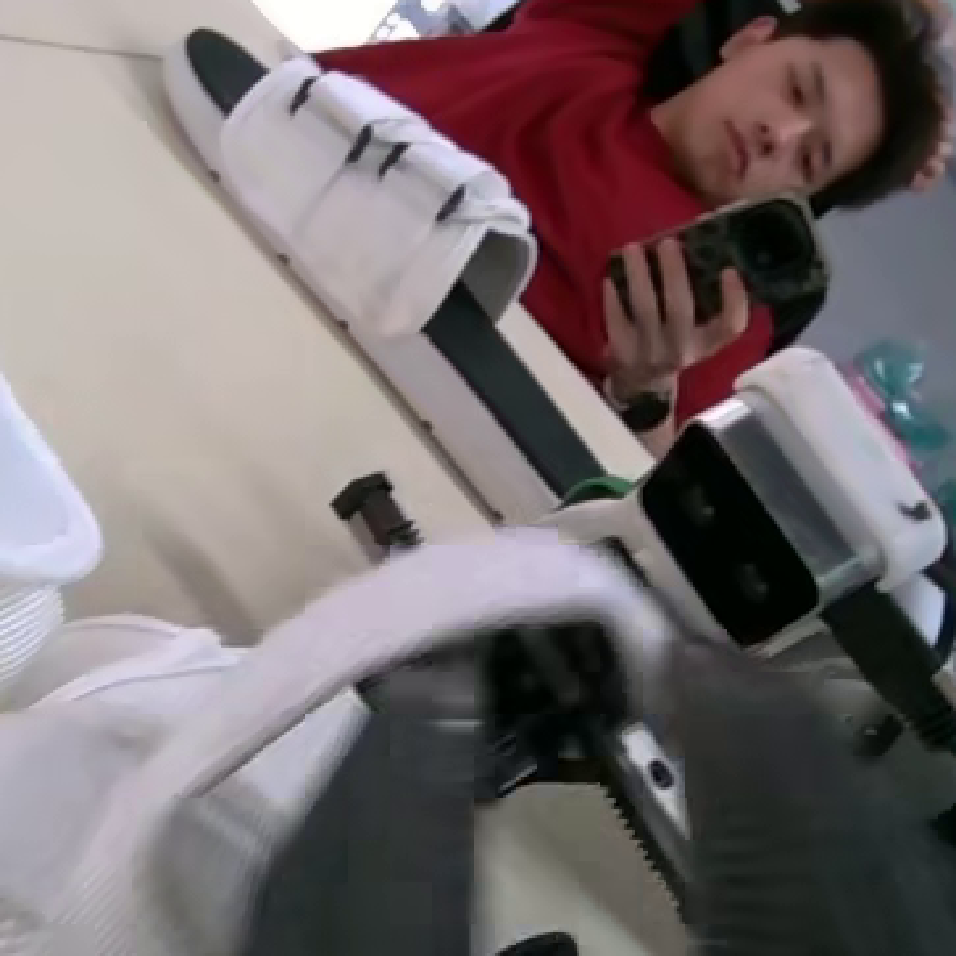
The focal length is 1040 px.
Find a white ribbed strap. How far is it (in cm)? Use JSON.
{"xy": [388, 217], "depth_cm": 37.5}
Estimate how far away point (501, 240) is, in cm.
41.7
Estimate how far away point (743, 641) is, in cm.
22.4
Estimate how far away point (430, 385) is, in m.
0.386
